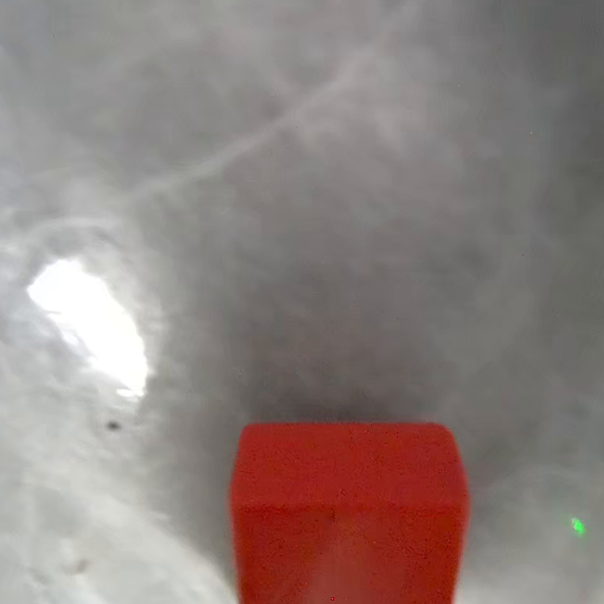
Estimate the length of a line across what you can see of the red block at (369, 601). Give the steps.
True size: about 2.8 cm
Edges: (240, 601), (452, 601)
Apparent size = 452 - 240 = 212 px
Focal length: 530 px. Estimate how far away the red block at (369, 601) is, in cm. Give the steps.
Depth = focal length * true size / apparent size = 530 * 2.8 / 212 = 7.0 cm
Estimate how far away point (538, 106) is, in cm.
7.4
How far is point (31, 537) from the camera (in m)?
0.093
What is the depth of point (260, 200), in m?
0.075
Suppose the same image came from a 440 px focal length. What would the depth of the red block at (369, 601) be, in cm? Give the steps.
Depth = focal length * true size / apparent size = 440 * 2.8 / 212 = 5.8 cm
